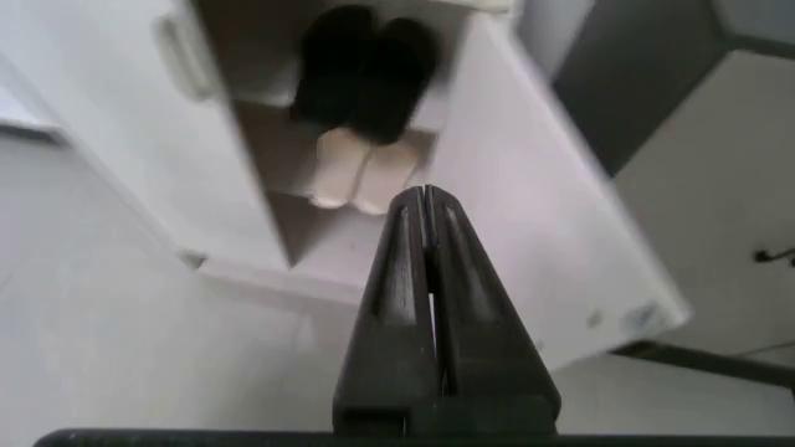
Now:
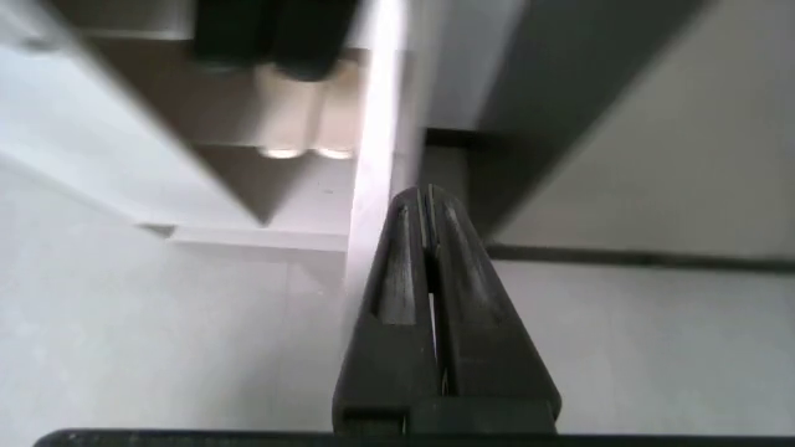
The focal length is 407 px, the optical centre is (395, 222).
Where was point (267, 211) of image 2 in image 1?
[297, 254]
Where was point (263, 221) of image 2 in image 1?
[292, 262]
